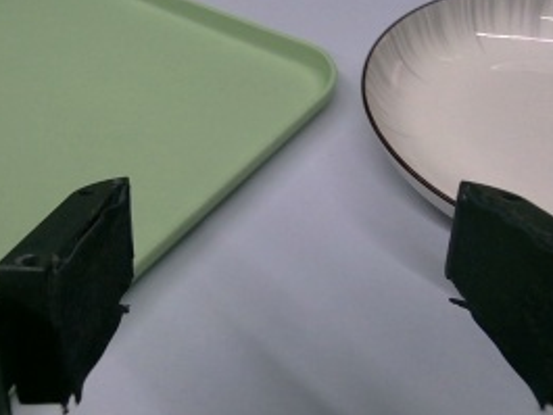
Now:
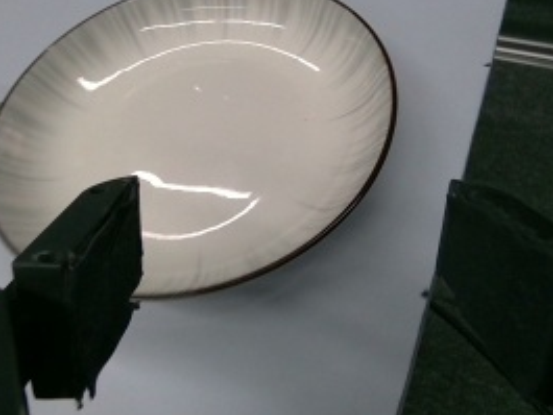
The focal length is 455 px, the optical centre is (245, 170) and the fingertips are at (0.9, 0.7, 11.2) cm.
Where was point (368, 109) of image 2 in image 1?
out of view
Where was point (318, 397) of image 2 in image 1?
out of view
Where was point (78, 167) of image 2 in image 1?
[419, 133]
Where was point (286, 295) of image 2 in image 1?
out of view
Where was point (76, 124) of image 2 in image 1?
[418, 93]
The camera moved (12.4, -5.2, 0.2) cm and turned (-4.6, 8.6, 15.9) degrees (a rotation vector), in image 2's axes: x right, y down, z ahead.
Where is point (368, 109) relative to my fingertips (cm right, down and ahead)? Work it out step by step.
In image 1: out of view, so can't triangulate
Depth by eye: about 19.2 cm
Right of the camera = (x - centre x) * depth / focal length = (368 - 245) * 19.2 / 455 = 5.2 cm
Down from the camera = (y - centre y) * depth / focal length = (109 - 170) * 19.2 / 455 = -2.6 cm
From the fingertips = (right, down, depth) - fingertips = (5.2, -2.6, 19.2) - (0.9, 0.7, 11.2) = (4.3, -3.3, 8.0) cm
Between the fingers? no
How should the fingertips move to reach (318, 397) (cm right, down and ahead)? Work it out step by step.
In image 1: out of view, so can't triangulate
Depth by eye: about 15.1 cm
Right of the camera = (x - centre x) * depth / focal length = (318 - 245) * 15.1 / 455 = 2.4 cm
Down from the camera = (y - centre y) * depth / focal length = (397 - 170) * 15.1 / 455 = 7.5 cm
From the fingertips = (right, down, depth) - fingertips = (2.4, 7.5, 15.1) - (0.9, 0.7, 11.2) = (1.5, 6.8, 3.9) cm
Between the fingers? no
